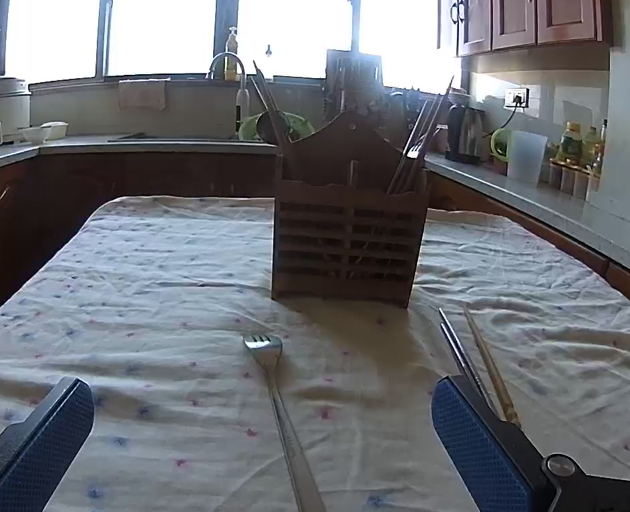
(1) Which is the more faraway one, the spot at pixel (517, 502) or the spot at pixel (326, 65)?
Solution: The more distant is the spot at pixel (326, 65).
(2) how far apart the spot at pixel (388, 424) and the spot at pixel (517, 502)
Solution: Looks like 19.1 centimeters.
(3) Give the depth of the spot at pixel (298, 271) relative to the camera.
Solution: Maybe 39.3 centimeters.
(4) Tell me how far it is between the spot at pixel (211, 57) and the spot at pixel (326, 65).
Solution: The distance is about 61.8 centimeters.
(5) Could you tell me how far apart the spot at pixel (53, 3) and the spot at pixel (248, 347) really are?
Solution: It's about 236.8 centimeters.
